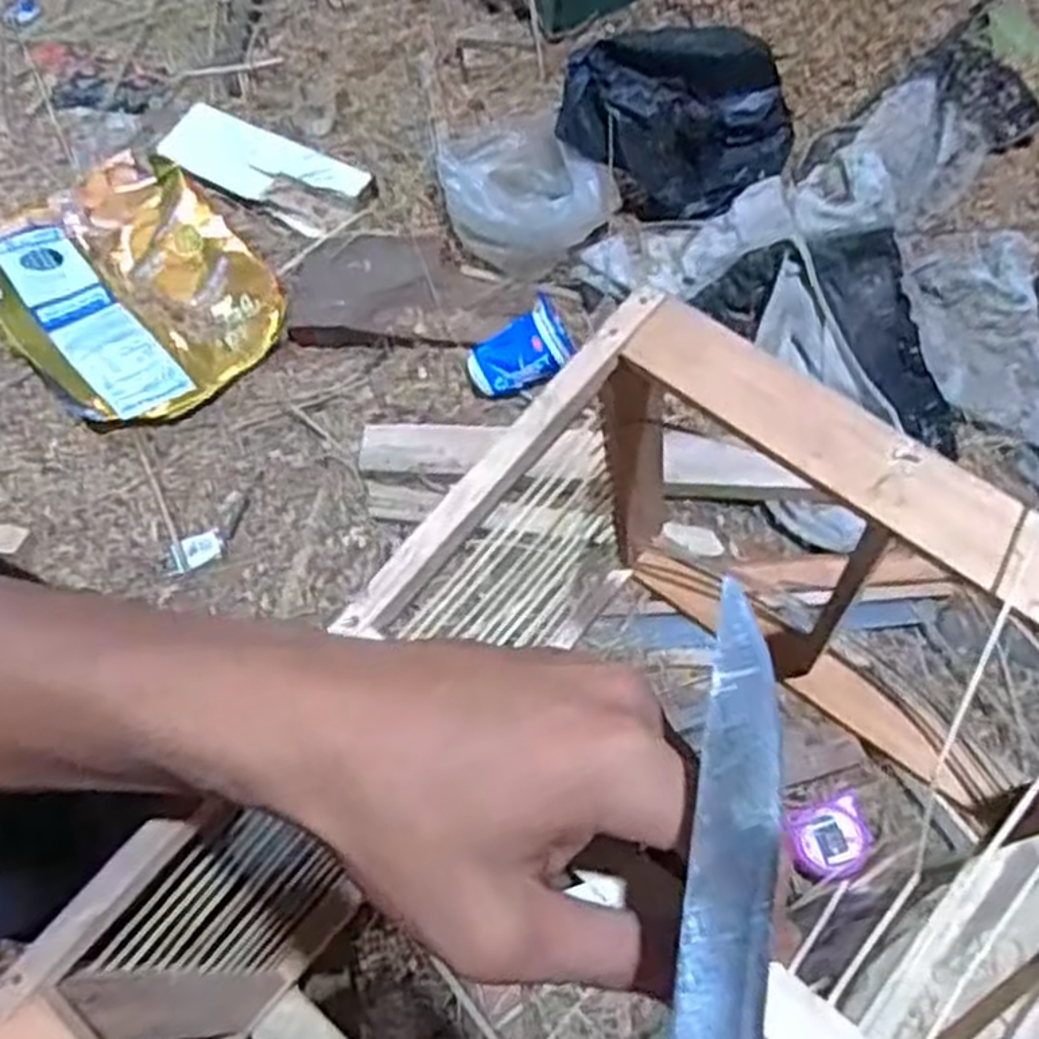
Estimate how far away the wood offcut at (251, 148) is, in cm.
103.0
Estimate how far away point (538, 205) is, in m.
0.911
